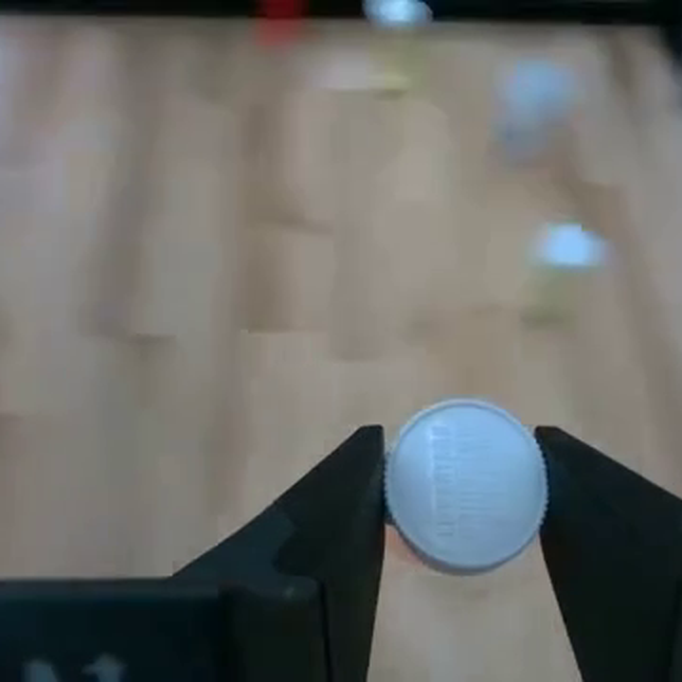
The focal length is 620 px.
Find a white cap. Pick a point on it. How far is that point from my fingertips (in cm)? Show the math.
Where the fingertips would meet: pixel (462, 454), depth ~ 11.0 cm
White cap: pixel (468, 485), depth ~ 9.1 cm
Ahead = object depth - fingertip depth = 9.1 - 11.0 = -1.9 cm
Right of the fingertips ~ -0.1 cm
Down from the fingertips ~ 0.2 cm
Straight-line distance = sqrt(ahead**2 + right**2 + down**2) = sqrt((-1.9)**2 + (-0.1)**2 + 0.2**2) = 1.9 cm
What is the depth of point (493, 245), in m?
0.379
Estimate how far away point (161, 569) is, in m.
0.281
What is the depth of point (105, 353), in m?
0.328
